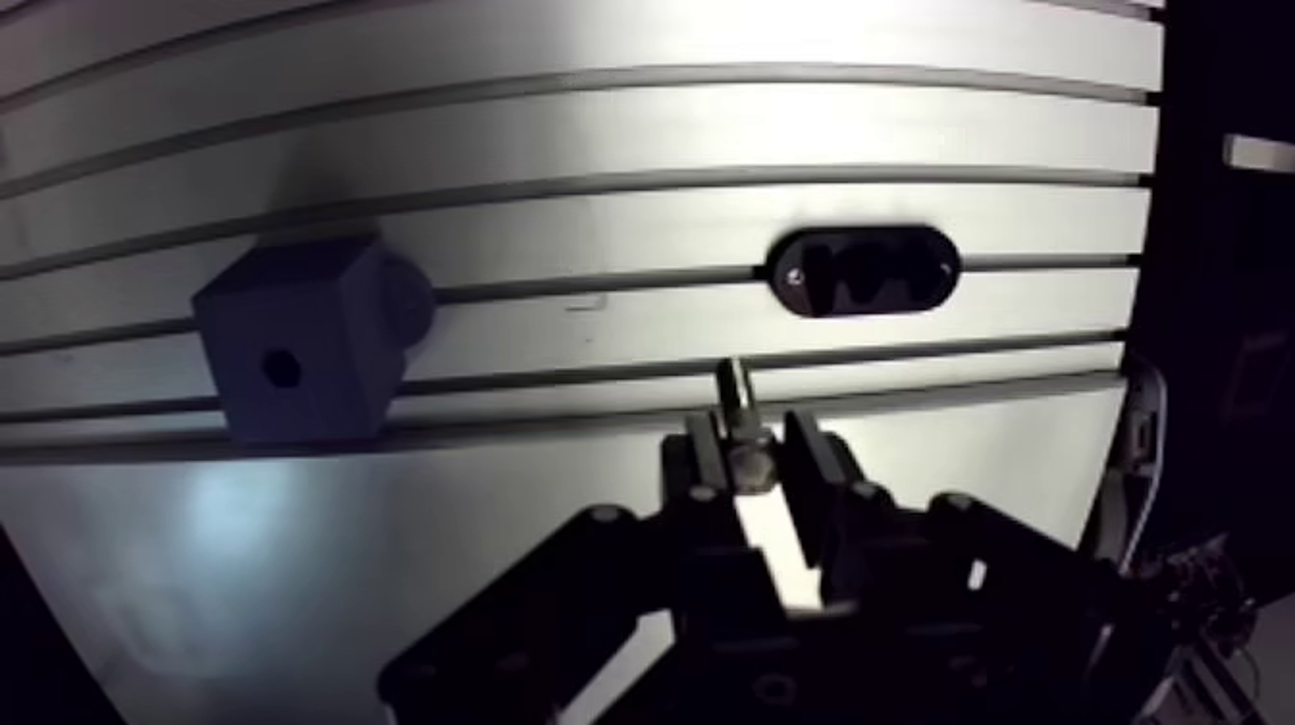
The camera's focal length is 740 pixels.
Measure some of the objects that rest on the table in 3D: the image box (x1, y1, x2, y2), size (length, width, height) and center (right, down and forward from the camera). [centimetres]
purple plastic block: [193, 239, 434, 443]; [9.3, 7.8, 6.7]; [-15.1, -1.6, 32.2] cm
black oval plastic part: [765, 226, 962, 318]; [9.8, 4.1, 3.6]; [10.9, -4.4, 35.0] cm

